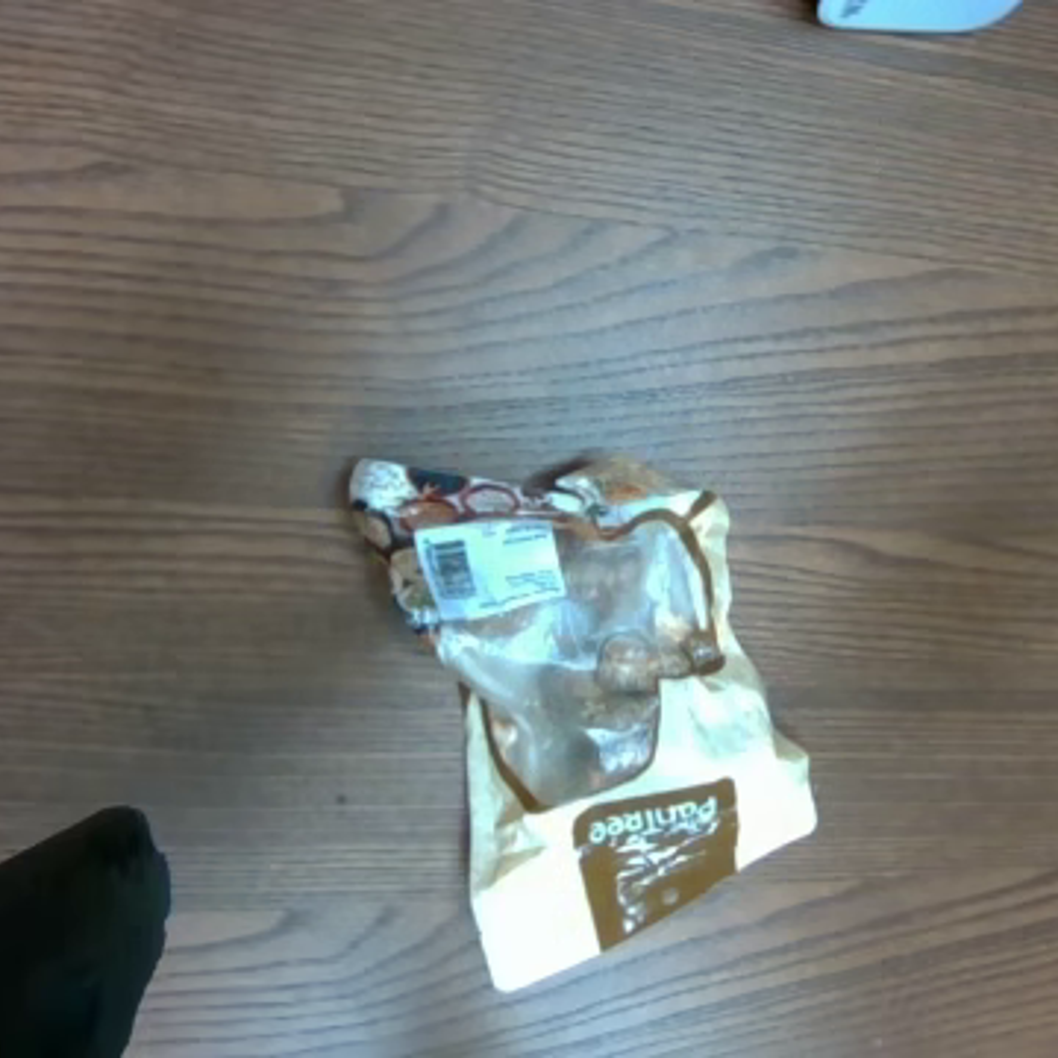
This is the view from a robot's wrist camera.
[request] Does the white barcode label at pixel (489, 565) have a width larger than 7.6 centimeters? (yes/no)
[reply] no
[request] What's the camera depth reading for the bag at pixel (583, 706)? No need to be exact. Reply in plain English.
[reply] Its depth is about 38 centimeters.
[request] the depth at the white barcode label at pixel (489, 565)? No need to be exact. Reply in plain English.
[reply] I'd say 35 centimeters.
